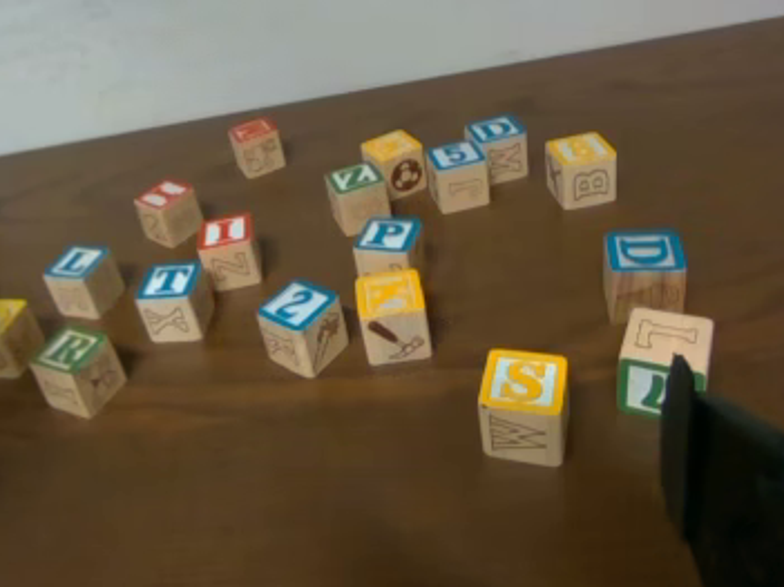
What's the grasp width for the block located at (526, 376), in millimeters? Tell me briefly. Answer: Measured across, the block located at (526, 376) comes to 31 mm.
